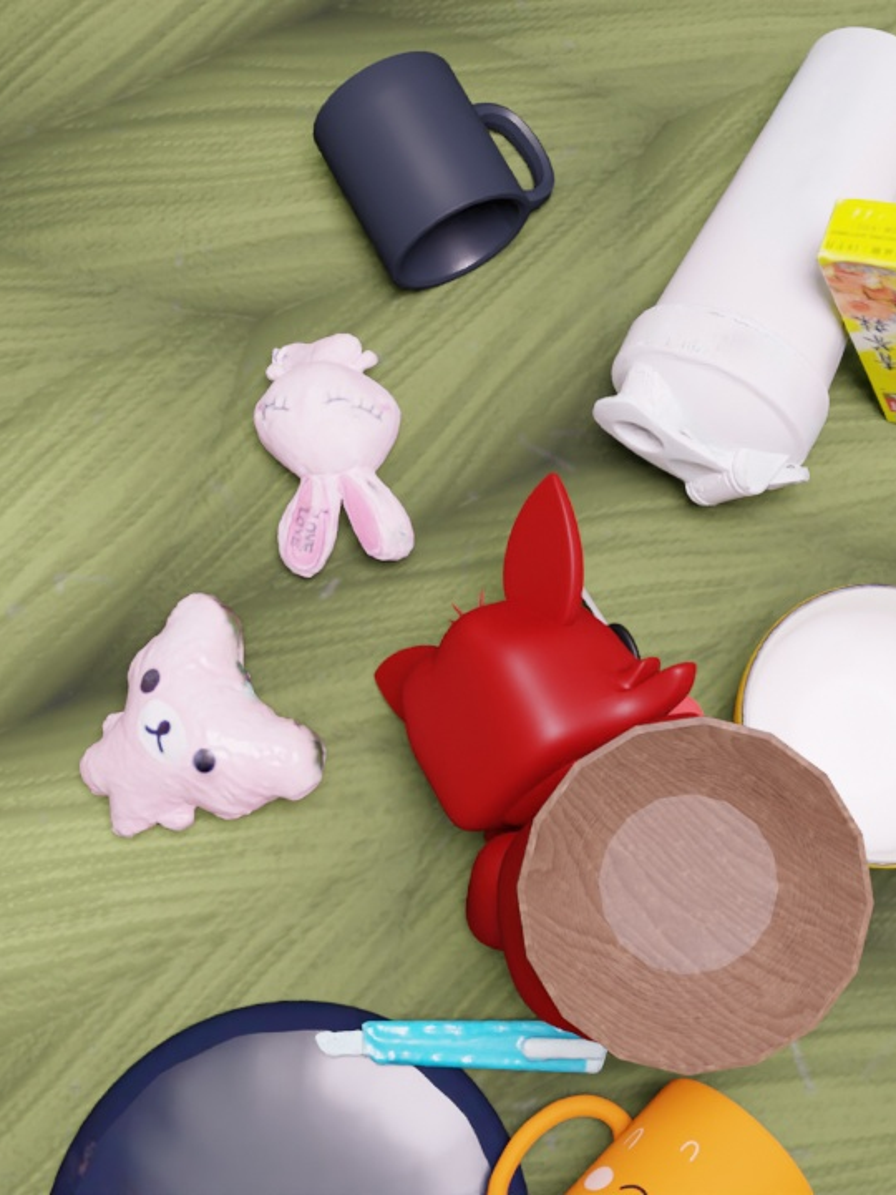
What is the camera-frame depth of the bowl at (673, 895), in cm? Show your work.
Edges: (515, 899), (873, 902)
Actual size across the view: about 12.1 cm
Apparent size = sqrt((873 - 515)^2 + (902 - 899)^2) = 358 px
Focal length: about 1520 px
Distance from the camera = focal length * actual size / apparent size = 1520 * 12.1 / 358 = 51.4 cm
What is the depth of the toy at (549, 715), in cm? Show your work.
Edges: (549, 476), (581, 1032)
Actual size across the view: about 22.1 cm
Apparent size = sqrt((581 - 549)^2 + (1032 - 476)^2) = 557 px
Distance from the camera = focal length * actual size / apparent size = 1520 * 22.1 / 557 = 60.3 cm
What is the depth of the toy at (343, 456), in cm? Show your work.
Edges: (337, 333), (381, 561)
Actual size across the view: about 10.3 cm
Apparent size = sqrt((381 - 337)^2 + (561 - 333)^2) = 232 px
Distance from the camera = focal length * actual size / apparent size = 1520 * 10.3 / 232 = 67.5 cm
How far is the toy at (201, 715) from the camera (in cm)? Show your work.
Edges: (174, 606), (307, 796)
Actual size across the view: about 9.8 cm
Apparent size = sqrt((307 - 174)^2 + (796 - 606)^2) = 232 px
Distance from the camera = focal length * actual size / apparent size = 1520 * 9.8 / 232 = 64.2 cm
